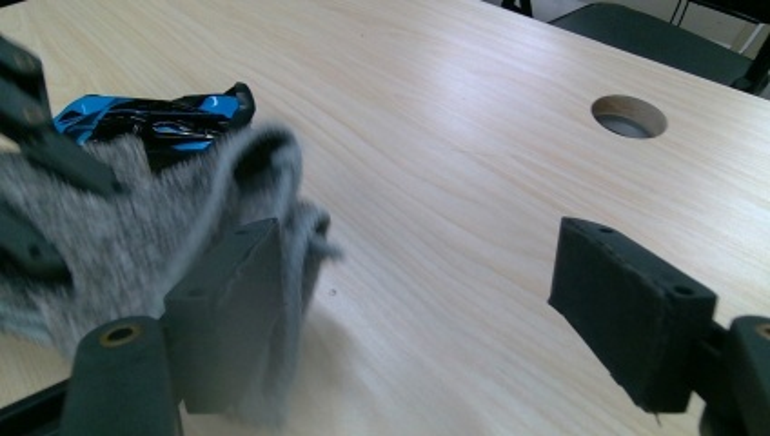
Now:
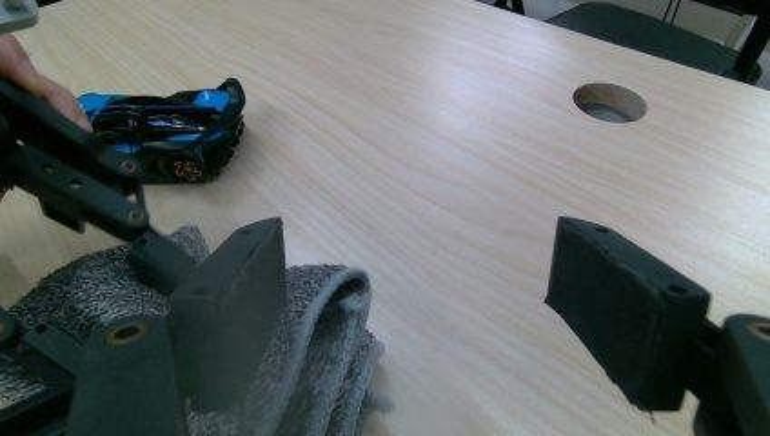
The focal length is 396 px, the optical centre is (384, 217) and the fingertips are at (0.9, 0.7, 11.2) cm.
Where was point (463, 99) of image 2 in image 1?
[479, 109]
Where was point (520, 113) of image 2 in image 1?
[537, 126]
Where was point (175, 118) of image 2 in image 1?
[182, 125]
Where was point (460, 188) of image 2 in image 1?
[476, 204]
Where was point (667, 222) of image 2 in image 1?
[684, 244]
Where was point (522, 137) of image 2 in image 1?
[539, 151]
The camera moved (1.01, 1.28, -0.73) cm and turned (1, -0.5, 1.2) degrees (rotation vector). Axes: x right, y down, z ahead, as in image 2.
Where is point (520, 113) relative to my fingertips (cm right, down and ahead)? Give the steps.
Same point in image 1: (537, 126)
Lens distortion: small, but the parallax is too slight for a reliable depth
Depth: about 27.6 cm
Right of the camera = (x - centre x) * depth / focal length = (520 - 384) * 27.6 / 396 = 9.5 cm
Down from the camera = (y - centre y) * depth / focal length = (113 - 217) * 27.6 / 396 = -7.2 cm
Offset = (right, down, depth) - fingertips = (9.5, -7.2, 27.6) - (0.9, 0.7, 11.2) = (8.6, -7.9, 16.4) cm
Between the fingers? no
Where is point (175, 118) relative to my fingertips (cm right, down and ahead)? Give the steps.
Same point in image 1: (182, 125)
Lens distortion: small
With the camera's turn undone = (182, 125) rotated by (-1, 0.5, -1.2) degrees = (185, 137)
Disparity in y = 137 - 118 = 19 px
Pixels from centre = 137 - 217 = -80 px
Depth = (focal length * move down - pixels from centre * move ahead) / disparity = (396 * 1.28 - (-80) * (-0.73)) / 19 = (506.88 - 58.4) / 19 = 448.48 / 19 = 23.6 cm
Right of the camera = (x - centre x) * depth / focal length = (175 - 384) * 23.6 / 396 = -12.5 cm
Down from the camera = (y - centre y) * depth / focal length = (118 - 217) * 23.6 / 396 = -5.9 cm
Offset = (right, down, depth) - fingertips = (-12.5, -5.9, 23.6) - (0.9, 0.7, 11.2) = (-13.4, -6.6, 12.4) cm
Between the fingers? no
